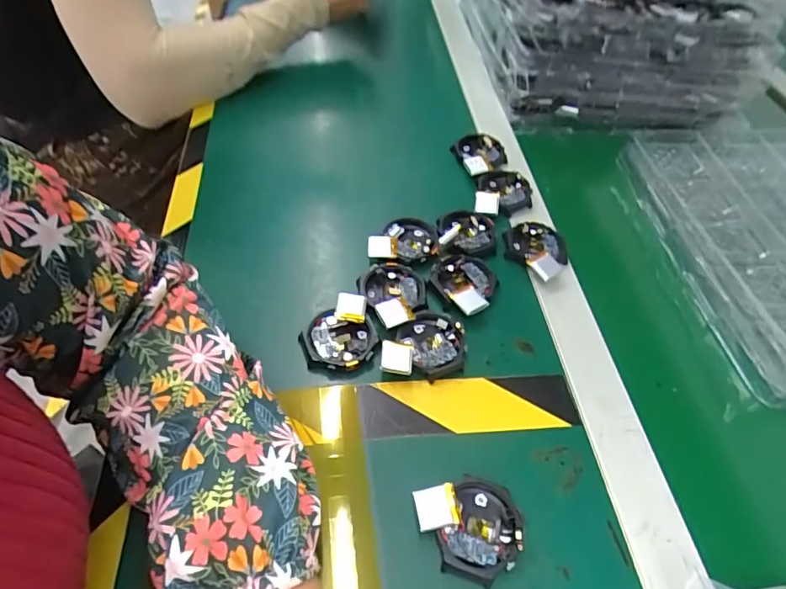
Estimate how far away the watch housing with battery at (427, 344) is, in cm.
35.8
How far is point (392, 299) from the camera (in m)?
0.38
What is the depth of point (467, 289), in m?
0.38
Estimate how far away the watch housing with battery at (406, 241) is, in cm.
41.6
